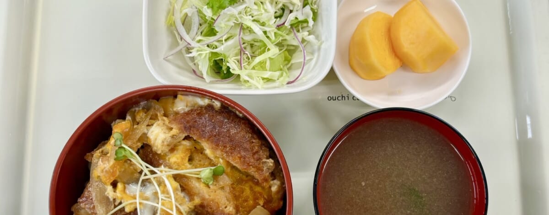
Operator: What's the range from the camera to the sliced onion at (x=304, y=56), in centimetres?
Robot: About 35.4 centimetres.
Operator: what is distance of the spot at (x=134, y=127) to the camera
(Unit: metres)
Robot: Approximately 0.313 metres.
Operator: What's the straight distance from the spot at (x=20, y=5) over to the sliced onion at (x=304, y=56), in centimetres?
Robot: Around 19.2 centimetres.
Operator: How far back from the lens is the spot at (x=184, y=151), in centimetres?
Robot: Roughly 30.9 centimetres.
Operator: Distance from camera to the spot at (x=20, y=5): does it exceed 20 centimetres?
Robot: yes
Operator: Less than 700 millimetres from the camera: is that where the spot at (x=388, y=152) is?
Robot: yes
